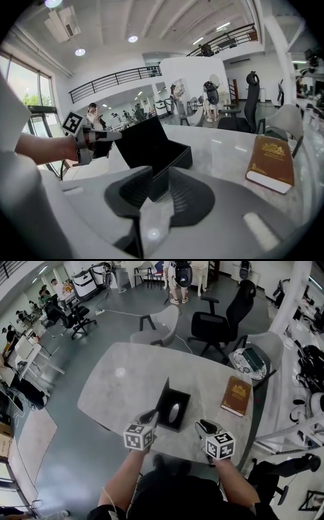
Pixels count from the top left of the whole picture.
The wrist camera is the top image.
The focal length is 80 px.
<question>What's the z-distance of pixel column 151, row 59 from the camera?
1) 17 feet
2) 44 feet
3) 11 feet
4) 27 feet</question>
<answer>1</answer>
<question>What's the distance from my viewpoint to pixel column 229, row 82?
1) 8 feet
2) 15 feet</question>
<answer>1</answer>
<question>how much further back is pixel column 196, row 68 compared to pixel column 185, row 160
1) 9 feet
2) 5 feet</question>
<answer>1</answer>
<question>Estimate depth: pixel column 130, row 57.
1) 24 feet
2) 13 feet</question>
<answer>2</answer>
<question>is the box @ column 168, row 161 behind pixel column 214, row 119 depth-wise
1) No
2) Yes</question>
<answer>1</answer>
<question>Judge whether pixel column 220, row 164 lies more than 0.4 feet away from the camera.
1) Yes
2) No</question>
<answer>1</answer>
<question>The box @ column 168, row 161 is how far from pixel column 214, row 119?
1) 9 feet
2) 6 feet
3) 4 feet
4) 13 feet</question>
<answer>1</answer>
